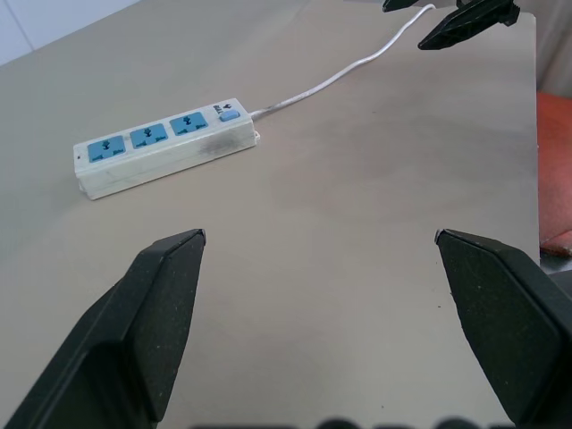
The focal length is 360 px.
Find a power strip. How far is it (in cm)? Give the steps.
Pixel: (113, 163)
Edge pixels: (76, 174), (250, 119)
Apparent span = √((250 - 76)² + (174 - 119)²) = 182 px
Actual span ≈ 17.3 cm
Distance = focal length × actual span / apparent span = 360 × 17.3 / 182 = 34.2 cm
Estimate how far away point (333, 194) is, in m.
0.325
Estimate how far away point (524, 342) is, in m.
0.066
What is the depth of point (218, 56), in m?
0.545
